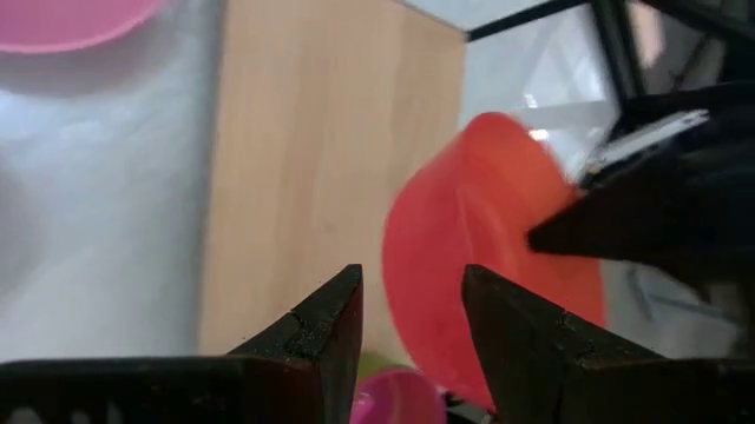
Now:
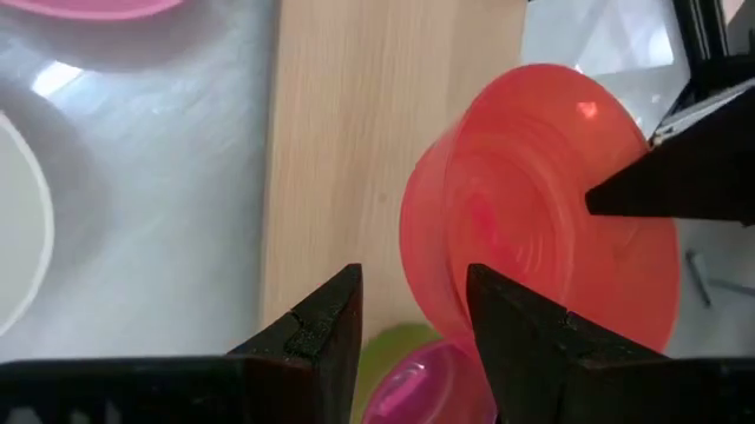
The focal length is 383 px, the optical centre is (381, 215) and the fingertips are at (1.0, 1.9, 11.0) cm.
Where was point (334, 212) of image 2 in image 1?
[278, 240]
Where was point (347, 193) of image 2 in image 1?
[292, 222]
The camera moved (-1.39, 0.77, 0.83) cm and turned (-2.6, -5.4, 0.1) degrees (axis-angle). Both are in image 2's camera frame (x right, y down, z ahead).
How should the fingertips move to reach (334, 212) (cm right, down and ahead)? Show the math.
In image 1: (278, 240)
Lens distortion: small
Without the rotation = (278, 240) rotated by (2.6, 5.4, -0.1) degrees = (316, 222)
Disparity in x = 316 - 334 = -18 px
Pixels from centre = 316 - 381 = -65 px
Depth = (focal length * move right - pixels from centre * move ahead) / disparity = (383 * (-1.39) - (-65) * 0.83) / (-18) = (-532.37 - (-53.95)) / (-18) = -478.42 / (-18) = 26.6 cm
Right of the camera = (x - centre x) * depth / focal length = (334 - 381) * 26.6 / 383 = -3.3 cm
Down from the camera = (y - centre y) * depth / focal length = (212 - 215) * 26.6 / 383 = -0.2 cm
From the fingertips = (right, down, depth) - fingertips = (-3.3, -0.2, 26.6) - (1.0, 1.9, 11.0) = (-4.3, -2.1, 15.6) cm
Between the fingers? no
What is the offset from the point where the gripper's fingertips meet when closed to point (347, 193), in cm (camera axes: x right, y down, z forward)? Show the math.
In image 1: (292, 222)
Lens distortion: small
Without the rotation = (292, 222) rotated by (2.6, 5.4, -0.1) degrees = (329, 205)
Disparity in x = 329 - 347 = -18 px
Pixels from centre = 329 - 381 = -52 px
Depth = (focal length * move right - pixels from centre * move ahead) / disparity = (383 * (-1.39) - (-52) * 0.83) / (-18) = (-532.37 - (-43.16)) / (-18) = -489.21 / (-18) = 27.2 cm
Right of the camera = (x - centre x) * depth / focal length = (347 - 381) * 27.2 / 383 = -2.4 cm
Down from the camera = (y - centre y) * depth / focal length = (193 - 215) * 27.2 / 383 = -1.6 cm
From the fingertips = (right, down, depth) - fingertips = (-2.4, -1.6, 27.2) - (1.0, 1.9, 11.0) = (-3.4, -3.5, 16.2) cm
Between the fingers? no
